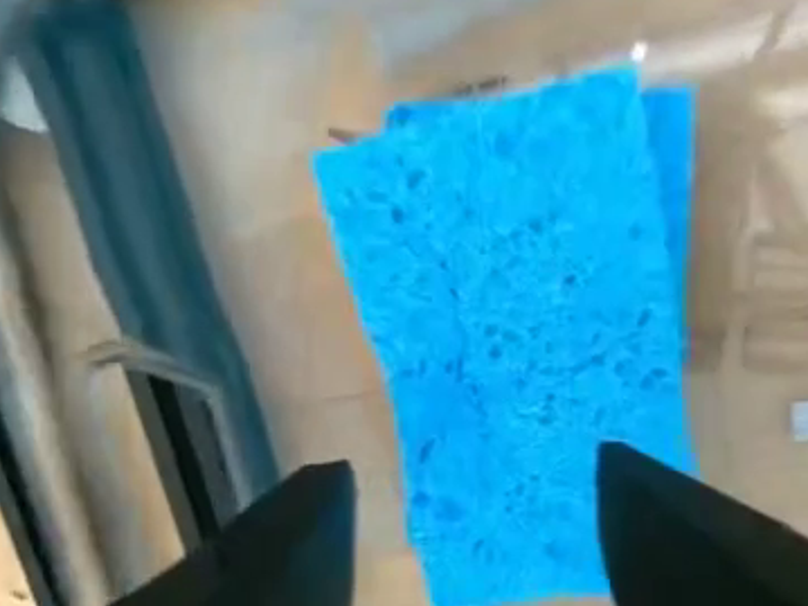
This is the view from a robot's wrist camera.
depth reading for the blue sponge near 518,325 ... 6 inches.
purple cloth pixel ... Not in this picture.
